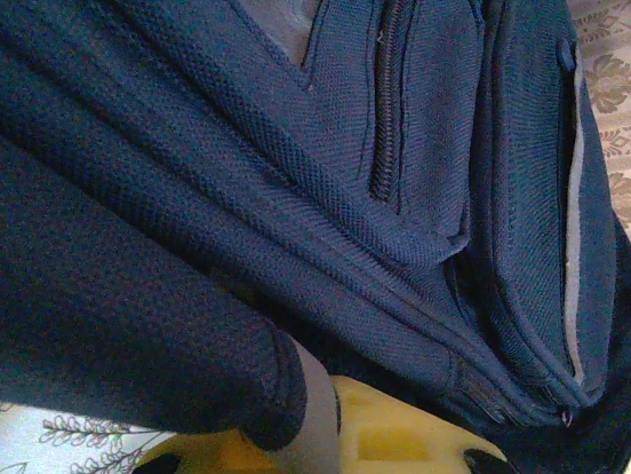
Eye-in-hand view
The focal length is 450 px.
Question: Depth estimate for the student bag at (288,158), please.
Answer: 9.8 centimeters

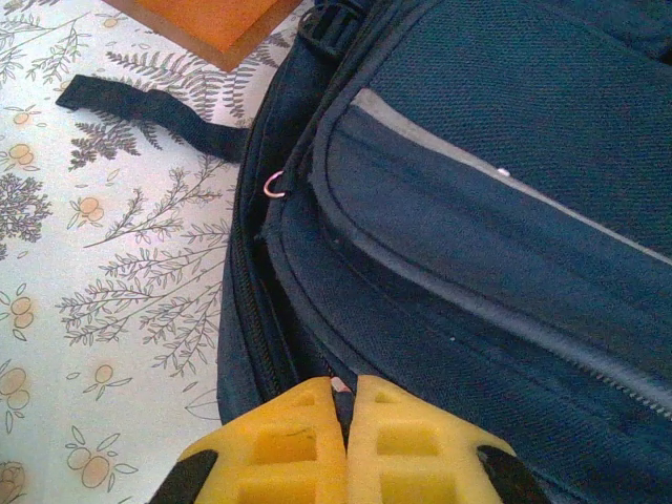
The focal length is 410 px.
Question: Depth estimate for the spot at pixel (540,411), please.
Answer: 10.9 centimeters

